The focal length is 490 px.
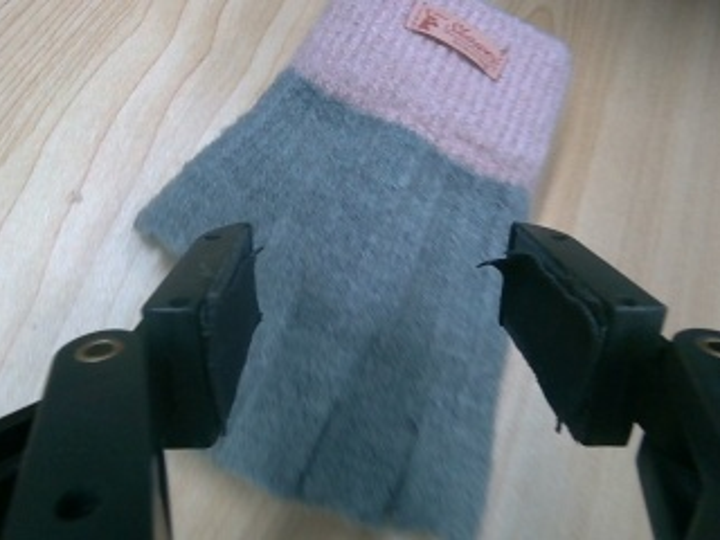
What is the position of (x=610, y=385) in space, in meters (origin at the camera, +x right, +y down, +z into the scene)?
(0.039, 0.018, 0.077)

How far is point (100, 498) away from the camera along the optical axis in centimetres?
4.7

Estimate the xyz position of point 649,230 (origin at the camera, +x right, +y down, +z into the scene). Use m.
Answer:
(0.105, -0.014, 0.179)

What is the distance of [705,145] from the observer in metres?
0.199

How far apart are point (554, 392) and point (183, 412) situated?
0.209ft

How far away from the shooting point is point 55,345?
0.132 m

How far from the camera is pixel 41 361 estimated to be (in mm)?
130

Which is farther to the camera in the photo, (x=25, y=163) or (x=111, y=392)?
(x=25, y=163)

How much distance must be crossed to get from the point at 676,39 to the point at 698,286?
0.395 ft

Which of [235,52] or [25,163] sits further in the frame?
[235,52]

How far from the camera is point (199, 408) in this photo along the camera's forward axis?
0.076m

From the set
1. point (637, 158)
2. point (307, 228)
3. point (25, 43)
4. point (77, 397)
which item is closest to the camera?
point (77, 397)

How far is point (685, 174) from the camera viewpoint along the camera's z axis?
192 mm

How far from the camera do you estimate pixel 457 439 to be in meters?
0.131

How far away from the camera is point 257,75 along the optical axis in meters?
0.176

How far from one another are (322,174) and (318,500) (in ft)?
0.296

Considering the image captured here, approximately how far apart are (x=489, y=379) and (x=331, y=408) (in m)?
0.046

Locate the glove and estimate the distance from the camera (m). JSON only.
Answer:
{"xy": [379, 338], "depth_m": 0.134}
